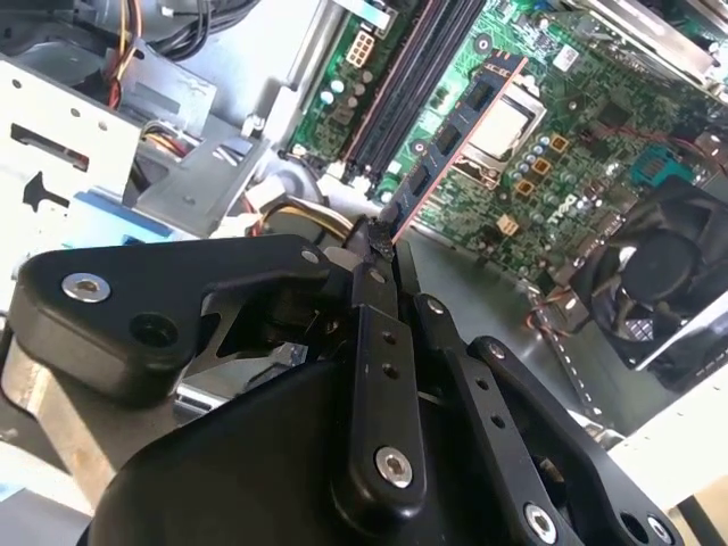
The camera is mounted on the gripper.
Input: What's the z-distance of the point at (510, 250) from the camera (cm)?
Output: roughly 36.2 centimetres
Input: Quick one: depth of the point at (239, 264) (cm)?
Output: roughly 9.4 centimetres
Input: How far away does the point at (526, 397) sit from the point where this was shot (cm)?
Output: roughly 10.2 centimetres
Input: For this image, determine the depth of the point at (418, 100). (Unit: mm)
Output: roughly 296 millimetres
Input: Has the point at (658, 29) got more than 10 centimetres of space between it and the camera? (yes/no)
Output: yes
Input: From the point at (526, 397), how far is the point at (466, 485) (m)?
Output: roughly 0.036 metres
